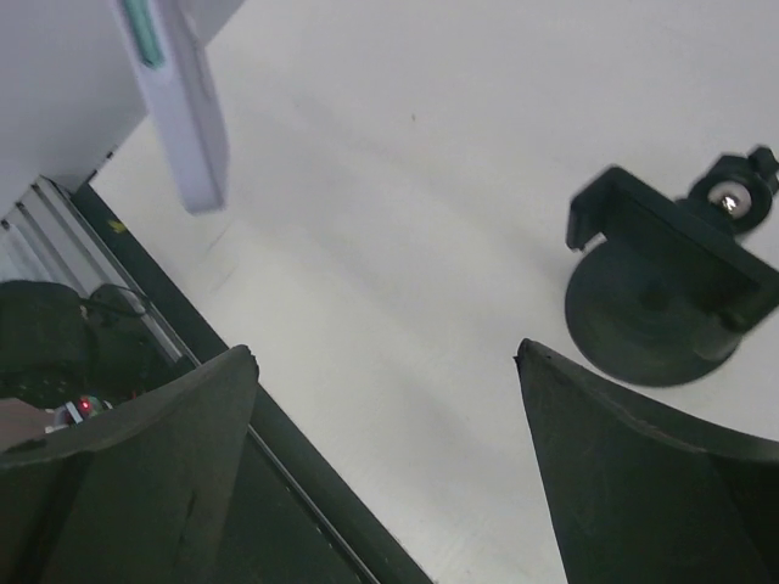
required lateral move for the black mount at 663,298 = right
the black mount at 663,298 depth along approach from the gripper tips = 5 inches
